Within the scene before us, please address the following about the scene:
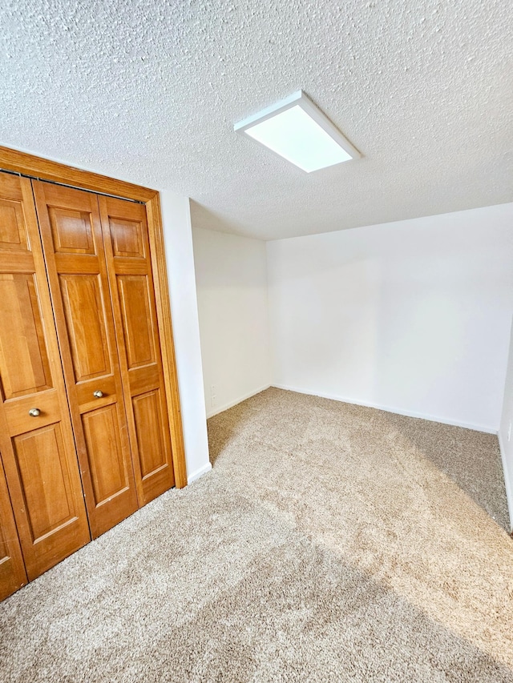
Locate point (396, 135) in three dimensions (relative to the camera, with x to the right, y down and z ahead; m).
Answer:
(0.64, -0.94, 1.31)

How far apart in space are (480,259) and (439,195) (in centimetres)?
94

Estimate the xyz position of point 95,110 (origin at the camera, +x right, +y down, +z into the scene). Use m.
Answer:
(-0.60, -0.86, 1.07)

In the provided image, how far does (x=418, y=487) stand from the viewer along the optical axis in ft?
7.02

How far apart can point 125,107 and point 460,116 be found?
4.34 ft

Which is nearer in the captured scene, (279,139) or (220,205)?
(279,139)

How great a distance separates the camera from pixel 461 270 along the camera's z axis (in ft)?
9.30

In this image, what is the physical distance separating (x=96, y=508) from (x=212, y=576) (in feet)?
2.71

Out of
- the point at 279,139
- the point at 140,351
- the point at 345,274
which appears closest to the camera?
the point at 279,139

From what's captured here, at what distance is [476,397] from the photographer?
2.91 m

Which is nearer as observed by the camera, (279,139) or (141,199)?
(279,139)

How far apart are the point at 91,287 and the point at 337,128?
1511 millimetres

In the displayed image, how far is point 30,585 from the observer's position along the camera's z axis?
150cm

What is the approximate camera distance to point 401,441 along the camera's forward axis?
2.77m

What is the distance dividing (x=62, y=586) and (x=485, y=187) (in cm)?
365

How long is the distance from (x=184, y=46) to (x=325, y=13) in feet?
1.26

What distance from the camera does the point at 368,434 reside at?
292cm

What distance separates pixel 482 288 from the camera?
276 cm

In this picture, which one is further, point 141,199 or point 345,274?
point 345,274

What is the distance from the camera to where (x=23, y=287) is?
1429mm

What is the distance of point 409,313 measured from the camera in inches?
125

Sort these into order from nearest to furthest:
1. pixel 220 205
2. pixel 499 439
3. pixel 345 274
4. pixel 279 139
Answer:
1. pixel 279 139
2. pixel 220 205
3. pixel 499 439
4. pixel 345 274

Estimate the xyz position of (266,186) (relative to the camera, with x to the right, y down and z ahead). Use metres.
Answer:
(0.07, -1.03, 1.90)
